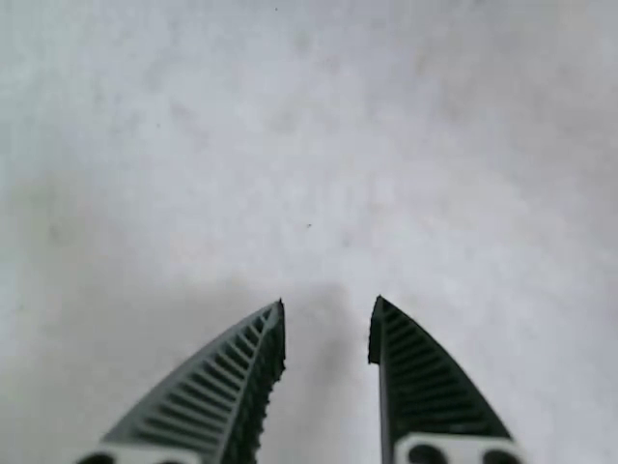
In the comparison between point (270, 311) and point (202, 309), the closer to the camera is point (270, 311).
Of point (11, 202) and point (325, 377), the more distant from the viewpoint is point (11, 202).
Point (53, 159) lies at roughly 16.6 centimeters from the camera.
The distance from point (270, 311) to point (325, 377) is 3.3 centimeters.
